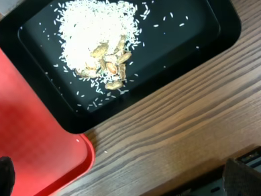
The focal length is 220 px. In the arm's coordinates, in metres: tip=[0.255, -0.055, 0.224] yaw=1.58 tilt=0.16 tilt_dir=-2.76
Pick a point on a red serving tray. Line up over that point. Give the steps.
Red serving tray: at (33, 135)
Going straight down, the gripper lands at: (128, 67)
Offset right in the picture ~ -0.159 m
Offset up in the picture ~ -0.119 m
Picture right, in the arm's axes = (cos(yaw), sin(yaw)) = (cos(1.58), sin(1.58)) = (-0.009, 1.000)
Picture up, in the arm's axes = (-sin(yaw), cos(yaw)) = (-1.000, -0.009)
Move = offset right * picture right + offset up * picture up = -0.159 * (-0.009, 1.000) + (-0.119) * (-1.000, -0.009) = (0.120, -0.158) m
Goal = tip + move = (0.255, -0.055) + (0.120, -0.158) = (0.375, -0.213) m
Distance to move = sqrt(0.120**2 + (-0.158)**2) = 0.198 m
Lined up before moving (within 0.02 m)? 0.198 >= 0.02, so no
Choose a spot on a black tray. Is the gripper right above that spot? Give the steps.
Black tray: at (200, 14)
Going straight down, the gripper lands at: (128, 67)
Offset right in the picture ~ 0.096 m
Offset up in the picture ~ 0.074 m
Picture right, in the arm's axes = (cos(yaw), sin(yaw)) = (cos(1.58), sin(1.58)) = (-0.009, 1.000)
Picture up, in the arm's axes = (-sin(yaw), cos(yaw)) = (-1.000, -0.009)
Move = offset right * picture right + offset up * picture up = 0.096 * (-0.009, 1.000) + 0.074 * (-1.000, -0.009) = (-0.075, 0.095) m
Goal = tip + move = (0.255, -0.055) + (-0.075, 0.095) = (0.180, 0.040) m
Distance to move = sqrt((-0.075)**2 + 0.095**2) = 0.121 m
Lined up (within 0.02 m)? 0.121 >= 0.02, so no
